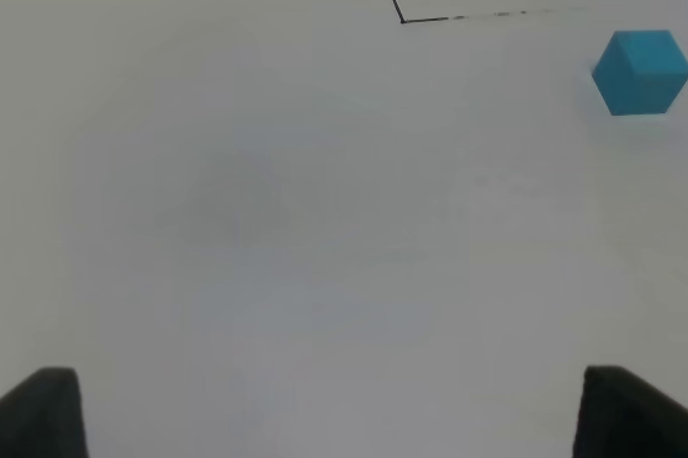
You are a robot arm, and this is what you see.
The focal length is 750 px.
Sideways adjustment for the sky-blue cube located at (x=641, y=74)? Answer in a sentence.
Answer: The lateral move that lines the hand up with the sky-blue cube located at (x=641, y=74) is 20.3 centimetres right.
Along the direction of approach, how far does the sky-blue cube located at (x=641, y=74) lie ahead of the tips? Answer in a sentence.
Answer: In the gripper's forward direction, the gap from the tips to the sky-blue cube located at (x=641, y=74) measures 37.0 centimetres.
